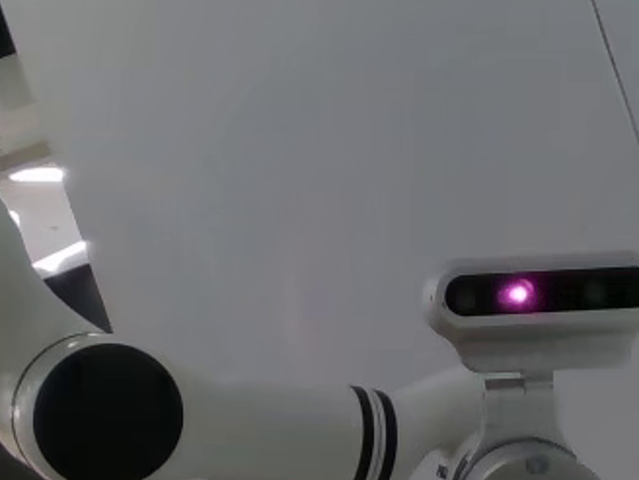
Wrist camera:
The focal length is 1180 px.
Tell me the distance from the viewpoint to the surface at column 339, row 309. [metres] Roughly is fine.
0.76m
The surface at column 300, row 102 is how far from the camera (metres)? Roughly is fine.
0.77m
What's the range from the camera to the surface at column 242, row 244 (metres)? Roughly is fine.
0.77m
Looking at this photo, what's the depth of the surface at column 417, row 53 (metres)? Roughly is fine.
0.76m
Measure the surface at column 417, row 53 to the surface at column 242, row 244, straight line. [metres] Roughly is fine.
0.17m
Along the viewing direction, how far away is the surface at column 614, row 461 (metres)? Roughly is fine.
0.73m
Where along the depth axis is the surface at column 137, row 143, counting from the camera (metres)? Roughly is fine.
0.78m
